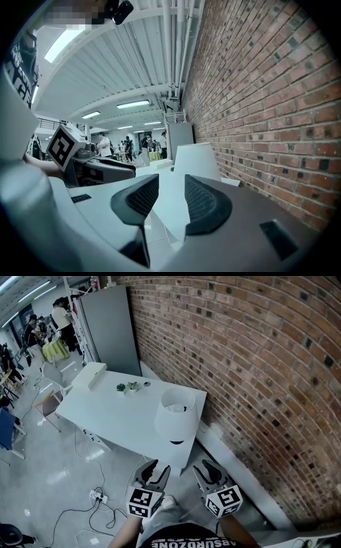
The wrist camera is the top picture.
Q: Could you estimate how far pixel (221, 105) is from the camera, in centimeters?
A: Roughly 71.4 cm from the viewpoint.
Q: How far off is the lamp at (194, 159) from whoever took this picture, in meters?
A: It's roughly 0.278 m from the lens.
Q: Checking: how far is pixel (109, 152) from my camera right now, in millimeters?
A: It's 2494 mm away.
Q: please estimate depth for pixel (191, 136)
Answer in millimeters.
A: Estimated at 1708 mm.
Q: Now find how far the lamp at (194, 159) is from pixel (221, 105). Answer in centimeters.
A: roughly 72.1 cm
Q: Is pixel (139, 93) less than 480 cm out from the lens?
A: yes
